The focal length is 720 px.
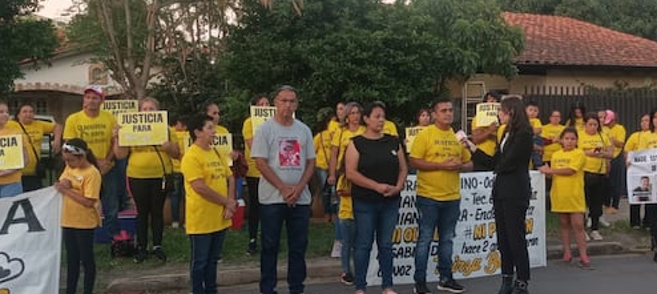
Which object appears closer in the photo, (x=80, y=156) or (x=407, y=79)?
(x=80, y=156)

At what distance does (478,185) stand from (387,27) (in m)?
4.69

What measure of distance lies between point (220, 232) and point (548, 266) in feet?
13.1

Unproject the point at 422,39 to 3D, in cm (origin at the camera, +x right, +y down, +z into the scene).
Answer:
(150, -172, 1151)

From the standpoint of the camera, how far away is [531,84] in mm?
19603

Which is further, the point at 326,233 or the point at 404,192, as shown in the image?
the point at 326,233

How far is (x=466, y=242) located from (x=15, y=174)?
15.1 ft

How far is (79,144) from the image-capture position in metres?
6.31

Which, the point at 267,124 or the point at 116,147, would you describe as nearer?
the point at 267,124

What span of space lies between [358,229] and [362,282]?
0.50 meters

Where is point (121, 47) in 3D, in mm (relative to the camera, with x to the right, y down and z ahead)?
(-5291, -2567, 19168)

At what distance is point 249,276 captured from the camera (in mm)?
7580

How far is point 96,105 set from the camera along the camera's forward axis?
26.4ft

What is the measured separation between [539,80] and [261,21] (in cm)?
976

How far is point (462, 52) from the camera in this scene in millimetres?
13374

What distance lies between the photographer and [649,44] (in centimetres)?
2309

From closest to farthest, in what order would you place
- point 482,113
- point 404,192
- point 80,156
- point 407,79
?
1. point 80,156
2. point 404,192
3. point 482,113
4. point 407,79

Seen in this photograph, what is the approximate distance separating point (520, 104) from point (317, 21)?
6.98m

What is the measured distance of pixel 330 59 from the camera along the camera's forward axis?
1114cm

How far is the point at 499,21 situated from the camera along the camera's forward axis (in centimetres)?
1578

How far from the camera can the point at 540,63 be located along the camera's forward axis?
1889 cm

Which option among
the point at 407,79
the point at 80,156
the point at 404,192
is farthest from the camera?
the point at 407,79

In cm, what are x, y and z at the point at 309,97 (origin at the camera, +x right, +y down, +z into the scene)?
(-29, -76, 1130)
